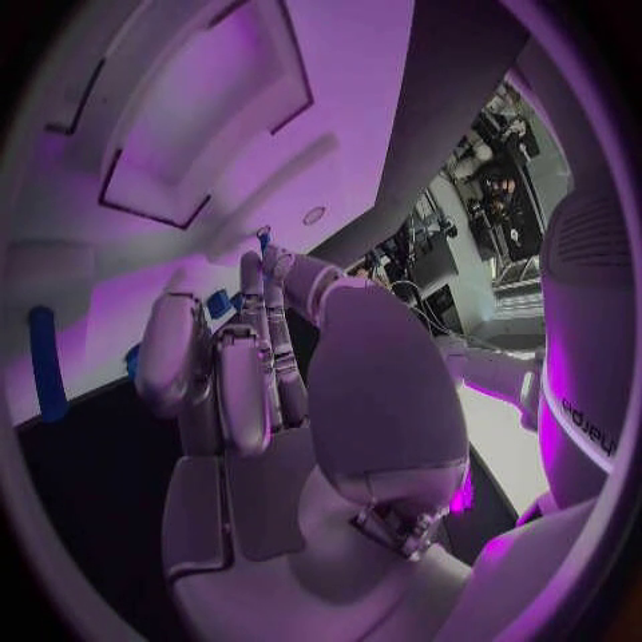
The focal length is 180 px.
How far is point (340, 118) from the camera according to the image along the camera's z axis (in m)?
0.08

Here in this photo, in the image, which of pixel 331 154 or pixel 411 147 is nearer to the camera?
pixel 331 154

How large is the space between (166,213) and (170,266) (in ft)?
0.20

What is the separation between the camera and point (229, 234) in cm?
11.0

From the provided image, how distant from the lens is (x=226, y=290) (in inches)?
7.01

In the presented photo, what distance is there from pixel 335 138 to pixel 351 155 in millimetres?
28

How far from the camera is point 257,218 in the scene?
0.370ft

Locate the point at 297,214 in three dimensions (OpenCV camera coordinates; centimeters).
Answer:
(-1.5, -7.0, 14.0)

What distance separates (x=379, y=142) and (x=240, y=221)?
116 mm

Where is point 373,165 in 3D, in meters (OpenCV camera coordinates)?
(0.053, -0.113, 0.137)

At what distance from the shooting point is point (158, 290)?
0.10 metres

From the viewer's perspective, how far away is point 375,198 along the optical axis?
214 millimetres

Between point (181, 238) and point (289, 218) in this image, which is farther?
point (289, 218)

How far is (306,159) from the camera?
93 millimetres

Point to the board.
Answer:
[202, 121]

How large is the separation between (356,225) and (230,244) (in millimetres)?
219

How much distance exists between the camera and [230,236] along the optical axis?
112 mm
